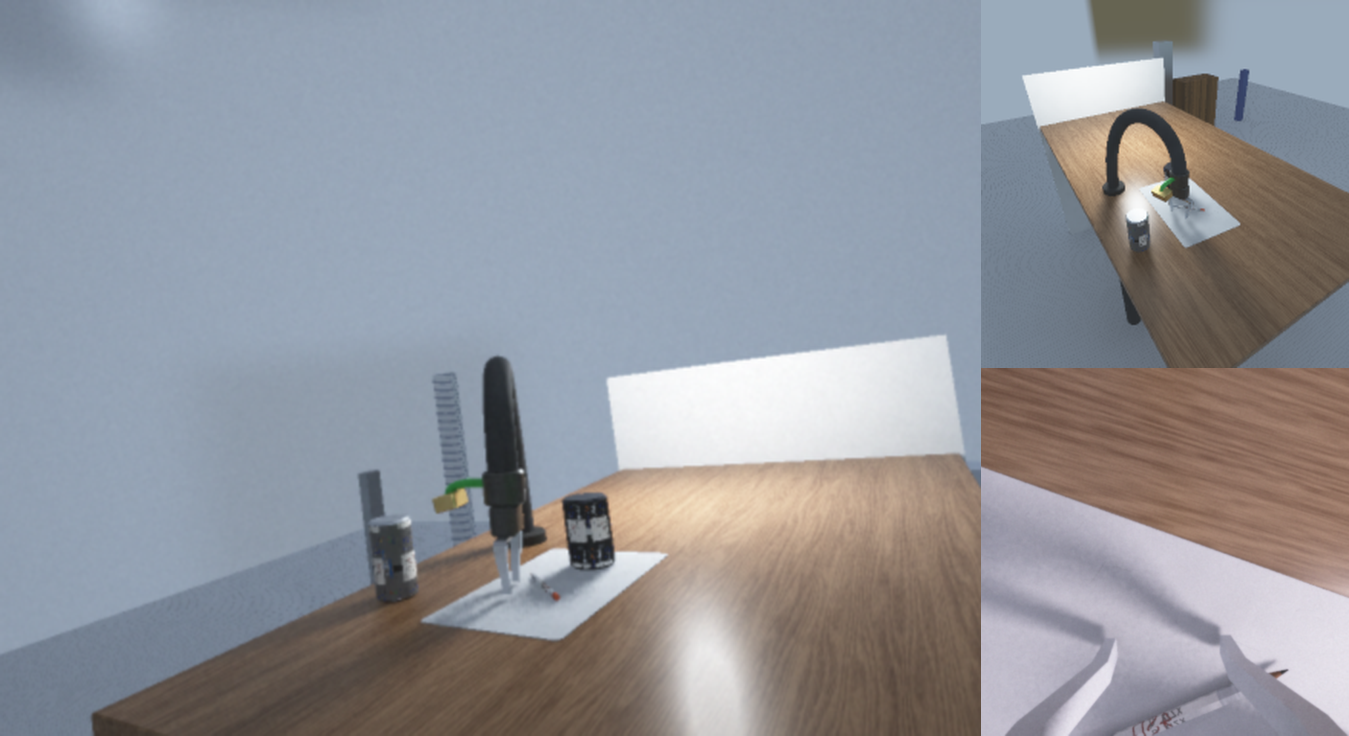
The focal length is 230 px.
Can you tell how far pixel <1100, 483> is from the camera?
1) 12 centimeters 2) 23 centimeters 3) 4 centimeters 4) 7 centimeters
1
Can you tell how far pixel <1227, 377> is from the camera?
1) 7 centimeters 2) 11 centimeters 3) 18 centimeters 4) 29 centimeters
2
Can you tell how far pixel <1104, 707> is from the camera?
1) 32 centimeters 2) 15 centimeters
2
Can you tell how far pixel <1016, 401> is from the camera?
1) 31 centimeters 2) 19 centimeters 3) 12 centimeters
3
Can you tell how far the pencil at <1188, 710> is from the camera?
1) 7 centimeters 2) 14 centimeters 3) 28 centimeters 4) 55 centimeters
2
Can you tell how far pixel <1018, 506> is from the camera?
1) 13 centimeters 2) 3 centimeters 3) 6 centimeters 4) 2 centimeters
1
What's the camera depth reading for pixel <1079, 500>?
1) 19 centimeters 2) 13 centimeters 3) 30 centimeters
2
